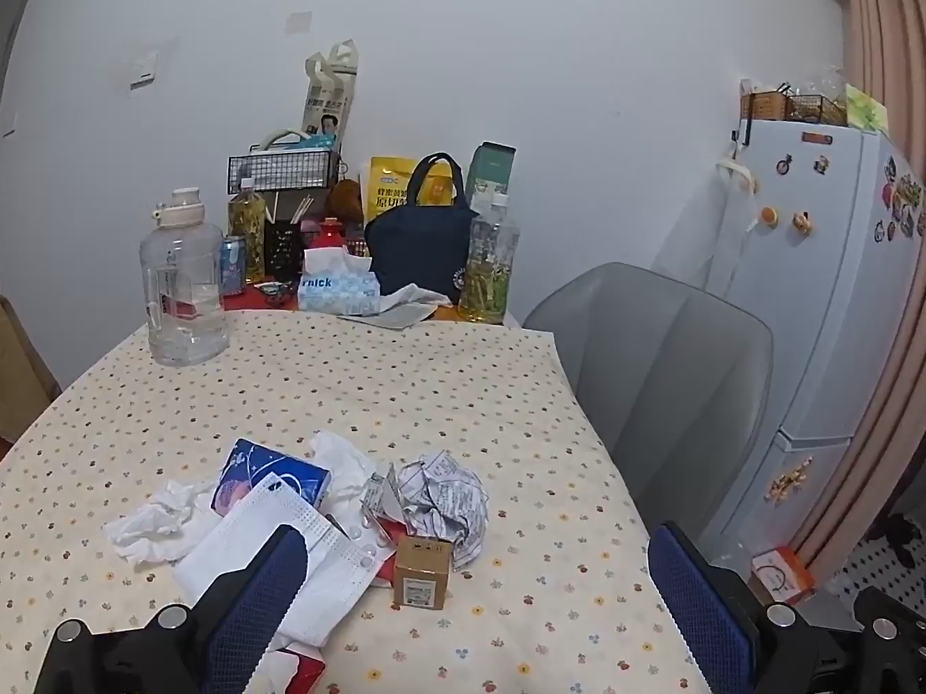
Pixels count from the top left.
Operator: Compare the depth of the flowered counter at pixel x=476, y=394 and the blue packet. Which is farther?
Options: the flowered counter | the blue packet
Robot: the flowered counter
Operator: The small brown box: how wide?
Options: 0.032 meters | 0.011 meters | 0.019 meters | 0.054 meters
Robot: 0.032 meters
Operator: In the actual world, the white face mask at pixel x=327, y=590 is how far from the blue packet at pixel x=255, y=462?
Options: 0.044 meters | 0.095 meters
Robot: 0.095 meters
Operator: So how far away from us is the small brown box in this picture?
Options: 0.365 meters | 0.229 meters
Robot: 0.229 meters
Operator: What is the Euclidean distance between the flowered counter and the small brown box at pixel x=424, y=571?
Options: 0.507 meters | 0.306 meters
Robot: 0.306 meters
